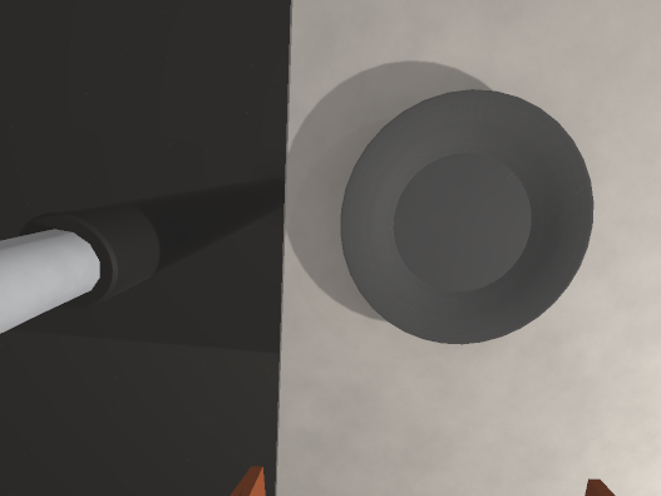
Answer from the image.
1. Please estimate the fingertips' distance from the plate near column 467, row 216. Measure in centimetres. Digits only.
30.4
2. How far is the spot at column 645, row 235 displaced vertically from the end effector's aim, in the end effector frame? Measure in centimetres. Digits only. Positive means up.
+1.3
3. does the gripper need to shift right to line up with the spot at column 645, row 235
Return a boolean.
True
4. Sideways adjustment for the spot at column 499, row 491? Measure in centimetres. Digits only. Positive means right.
+12.2
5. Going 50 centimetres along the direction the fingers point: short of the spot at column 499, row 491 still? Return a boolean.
False
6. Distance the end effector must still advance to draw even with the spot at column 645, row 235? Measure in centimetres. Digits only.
30.8
